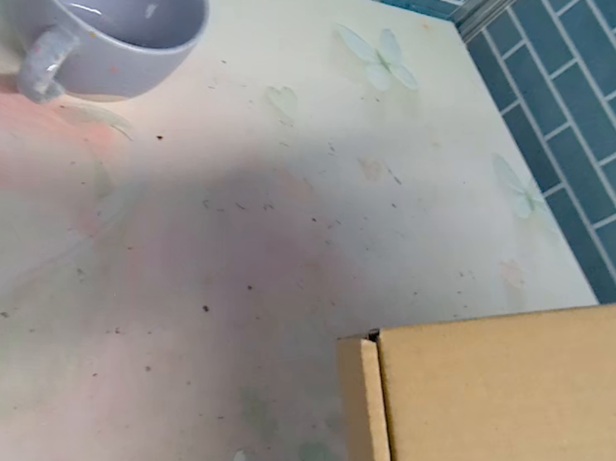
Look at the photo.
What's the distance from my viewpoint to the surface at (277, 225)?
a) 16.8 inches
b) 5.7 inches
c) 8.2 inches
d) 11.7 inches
a) 16.8 inches
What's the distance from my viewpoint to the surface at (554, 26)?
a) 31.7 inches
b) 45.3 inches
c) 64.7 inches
a) 31.7 inches
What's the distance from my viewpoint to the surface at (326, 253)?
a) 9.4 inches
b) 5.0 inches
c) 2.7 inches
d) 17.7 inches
d) 17.7 inches
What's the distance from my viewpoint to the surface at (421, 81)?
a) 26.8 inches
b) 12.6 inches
a) 26.8 inches
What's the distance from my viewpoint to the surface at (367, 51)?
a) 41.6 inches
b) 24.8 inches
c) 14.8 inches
b) 24.8 inches
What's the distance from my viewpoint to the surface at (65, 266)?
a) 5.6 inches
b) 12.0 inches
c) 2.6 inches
b) 12.0 inches
